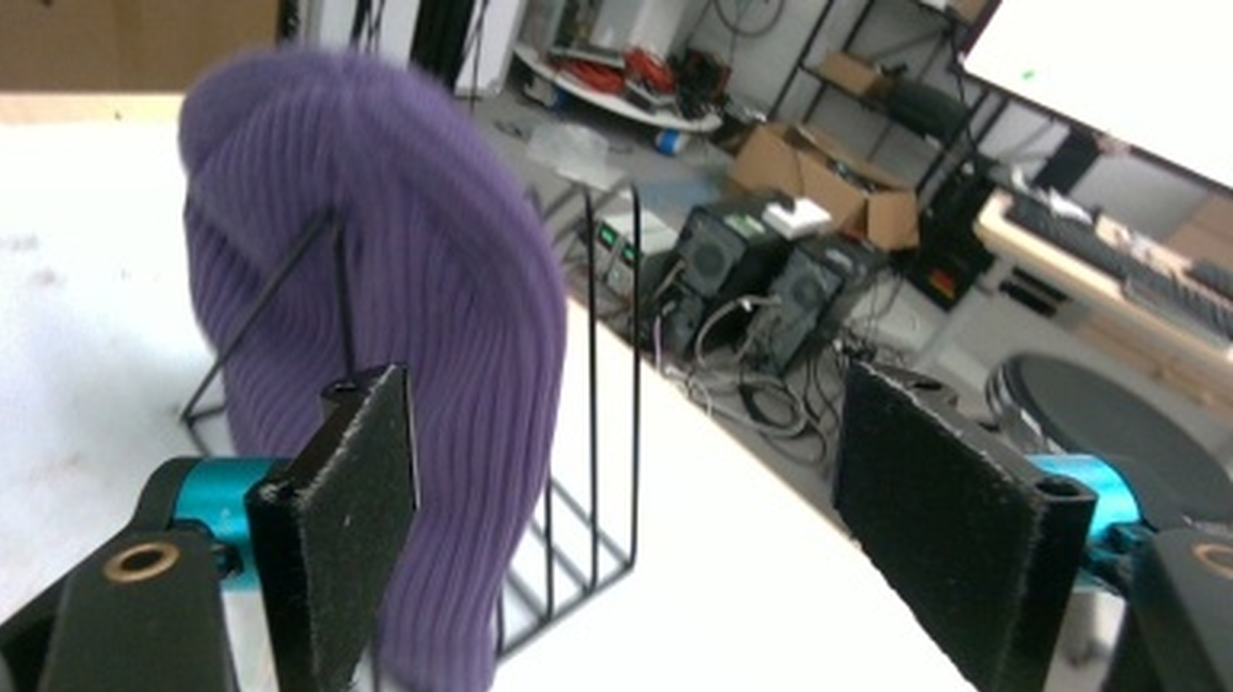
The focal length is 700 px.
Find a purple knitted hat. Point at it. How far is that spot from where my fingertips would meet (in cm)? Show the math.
Where the fingertips would meet: pixel (608, 424), depth ~ 11.2 cm
Purple knitted hat: pixel (321, 132), depth ~ 19.7 cm
Forward = object depth - fingertip depth = 19.7 - 11.2 = 8.5 cm
Right of the fingertips ~ -7.5 cm
Down from the fingertips ~ -7.8 cm
Distance = sqrt(forward**2 + right**2 + down**2) = sqrt(8.5**2 + (-7.5)**2 + (-7.8)**2) = 13.8 cm
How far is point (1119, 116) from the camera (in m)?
1.287
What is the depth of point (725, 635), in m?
0.364
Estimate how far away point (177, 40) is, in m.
1.727
